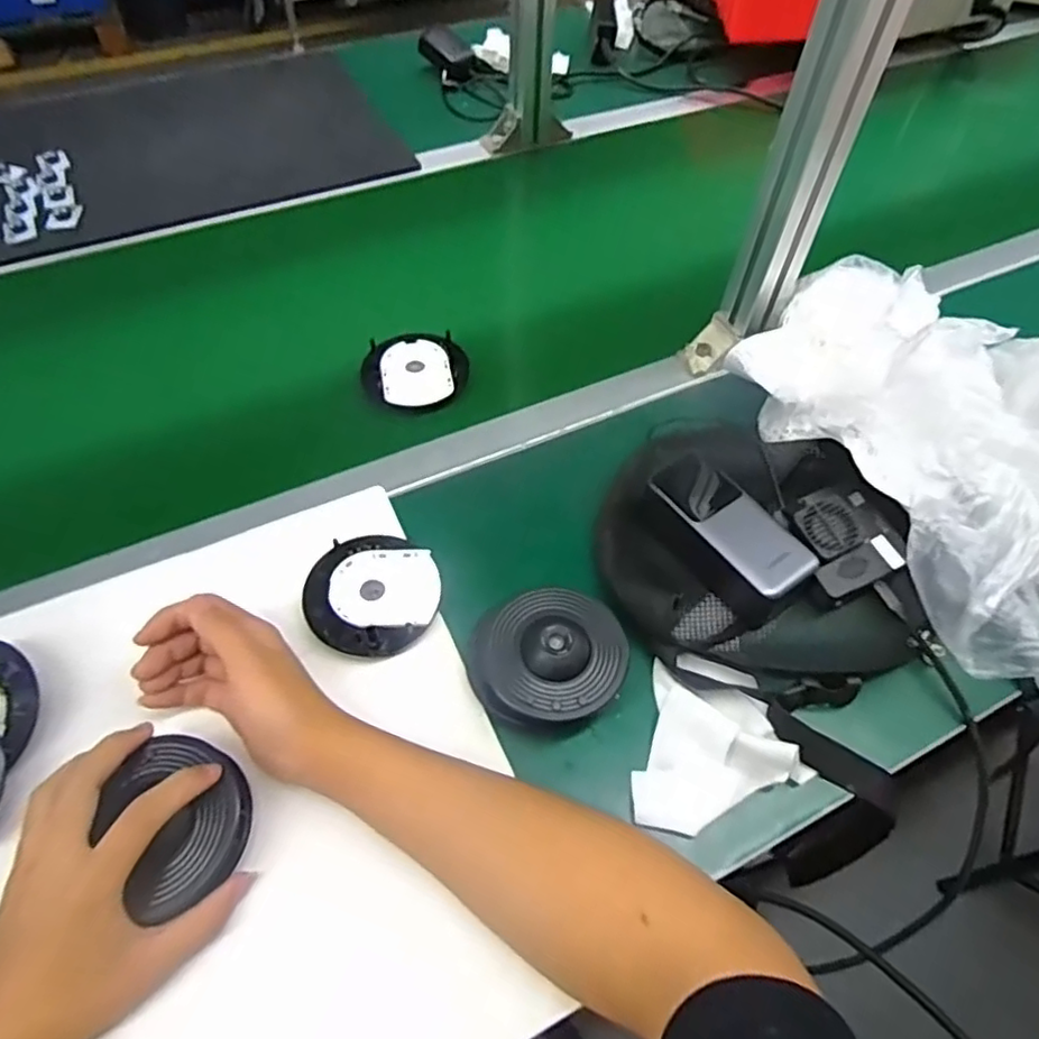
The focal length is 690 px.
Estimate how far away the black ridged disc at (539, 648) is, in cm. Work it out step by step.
Edge pixels: (466, 657), (629, 657)
Actual size ≈ 10.9 cm
Size in pixels = 629 - 466 = 163 px
Depth = focal length · actual size / size in pixels = 690 · 10.9 / 163 = 46.1 cm
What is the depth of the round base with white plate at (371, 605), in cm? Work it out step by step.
Edge pixels: (302, 597), (441, 597)
Actual size ≈ 10.1 cm
Size in pixels = 441 - 302 = 139 px
Depth = focal length · actual size / size in pixels = 690 · 10.1 / 139 = 50.1 cm
